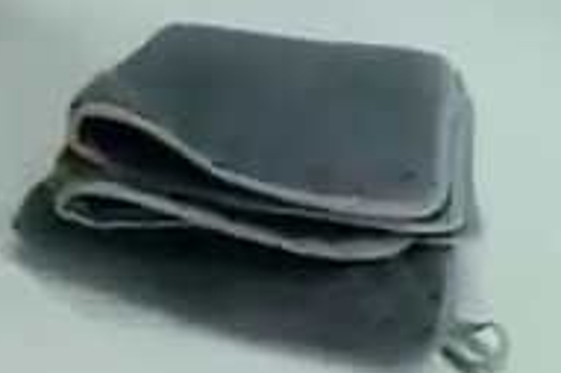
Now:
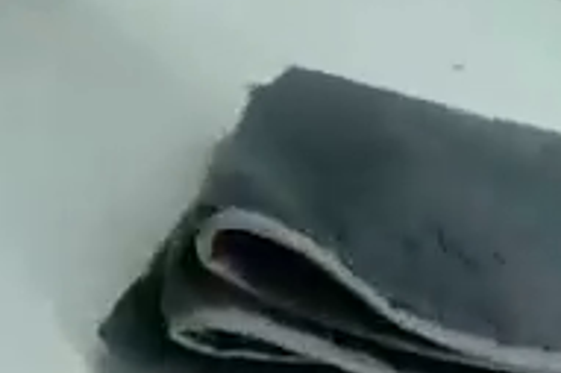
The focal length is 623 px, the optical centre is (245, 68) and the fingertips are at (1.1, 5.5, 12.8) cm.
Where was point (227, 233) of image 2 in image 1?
[89, 121]
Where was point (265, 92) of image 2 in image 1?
[152, 40]
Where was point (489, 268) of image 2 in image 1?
[321, 142]
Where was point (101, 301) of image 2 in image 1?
[13, 203]
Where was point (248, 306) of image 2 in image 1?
[109, 179]
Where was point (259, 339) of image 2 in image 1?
[120, 201]
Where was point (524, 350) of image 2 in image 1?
[339, 196]
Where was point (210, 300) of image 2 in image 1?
[82, 178]
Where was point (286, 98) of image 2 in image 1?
[163, 42]
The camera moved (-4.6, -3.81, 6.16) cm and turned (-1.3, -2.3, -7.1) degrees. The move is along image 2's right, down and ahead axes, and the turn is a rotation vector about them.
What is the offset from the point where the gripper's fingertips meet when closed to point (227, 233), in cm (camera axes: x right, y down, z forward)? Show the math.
Match in image 1: (89, 121)
Lens distortion: small
Without the rotation = (89, 121) rotated by (1.3, 2.3, 7.1) degrees = (111, 88)
Parallax in y = 88 - 233 = -145 px
Pixels from centre = 88 - 68 = 20 px
Depth = (focal length * move down - pixels from centre * move ahead) / parallax = (623 * (-3.81) - 20 * 6.16) / (-145) = (-2373.63 - 123.2) / (-145) = -2496.83 / (-145) = 17.2 cm
Right of the camera = (x - centre x) * depth / focal length = (227 - 245) * 17.2 / 623 = -0.5 cm
Down from the camera = (y - centre y) * depth / focal length = (233 - 68) * 17.2 / 623 = 4.6 cm
Offset = (right, down, depth) - fingertips = (-0.5, 4.6, 17.2) - (1.1, 5.5, 12.8) = (-1.6, -0.9, 4.4) cm
Between the fingers? no
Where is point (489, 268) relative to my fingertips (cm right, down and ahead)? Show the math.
Match in image 1: (321, 142)
Lens distortion: too large to triangulate
Depth ≈ 19.1 cm
Right of the camera ≈ 8.2 cm
Down from the camera ≈ 6.7 cm
Offset = (right, down, depth) - fingertips = (8.2, 6.7, 19.1) - (1.1, 5.5, 12.8) = (7.1, 1.2, 6.3) cm
Between the fingers? no
